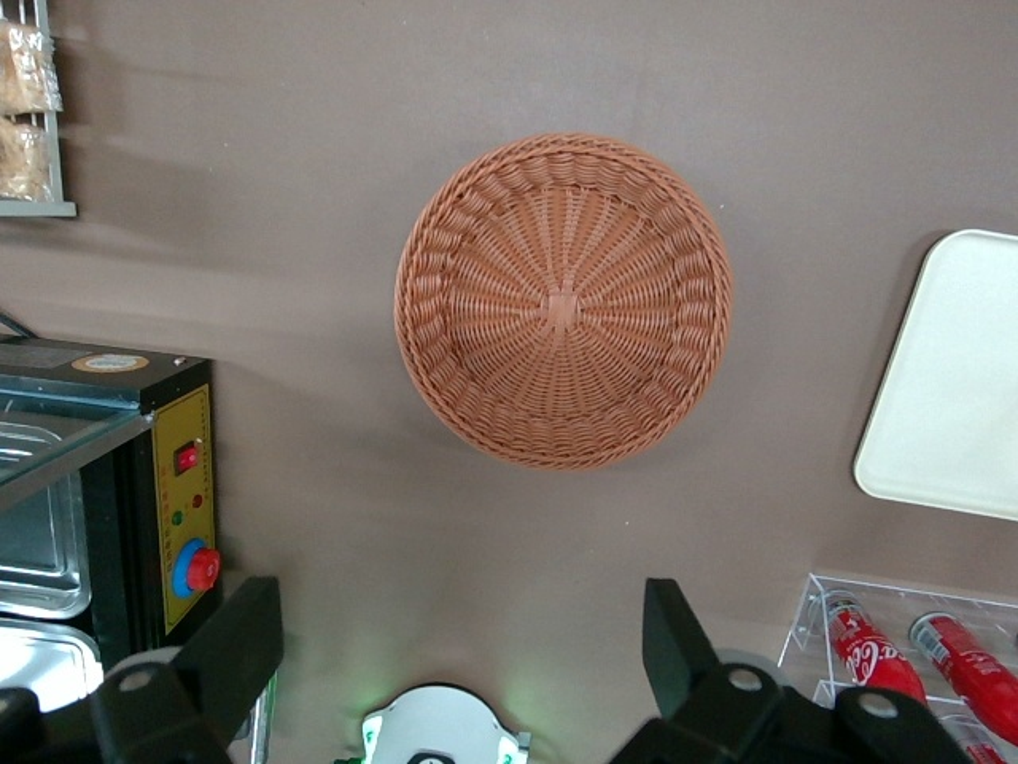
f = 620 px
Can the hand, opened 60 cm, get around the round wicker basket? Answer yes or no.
Yes.

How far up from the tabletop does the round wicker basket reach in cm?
5.4 cm.

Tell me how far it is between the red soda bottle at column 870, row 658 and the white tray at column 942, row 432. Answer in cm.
22.6 cm.

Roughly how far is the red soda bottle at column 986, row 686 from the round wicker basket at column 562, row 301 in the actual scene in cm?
52.7 cm.

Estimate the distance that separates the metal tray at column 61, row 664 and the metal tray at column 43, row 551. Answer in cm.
12.4 cm.

